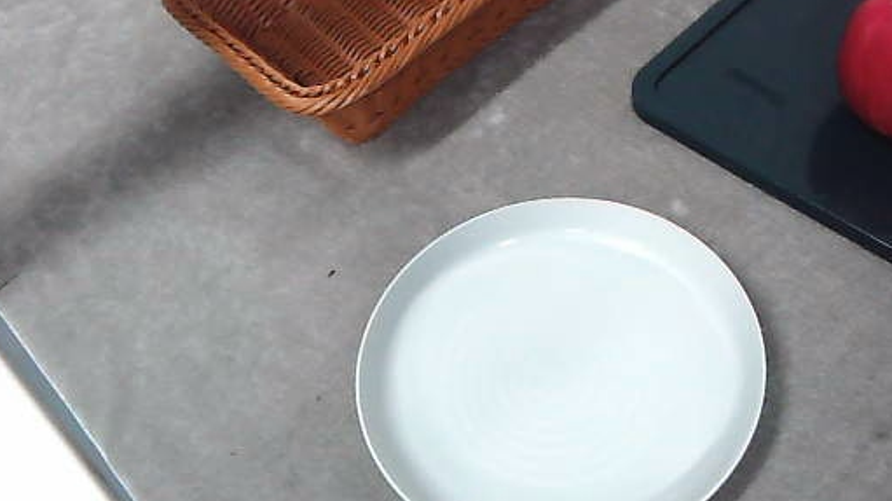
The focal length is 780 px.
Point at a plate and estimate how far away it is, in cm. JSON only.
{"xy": [562, 363], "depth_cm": 37.6}
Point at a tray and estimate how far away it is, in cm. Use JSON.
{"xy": [742, 86], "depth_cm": 43.4}
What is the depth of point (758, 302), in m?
0.374
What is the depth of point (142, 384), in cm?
42.6
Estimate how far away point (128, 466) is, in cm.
40.2
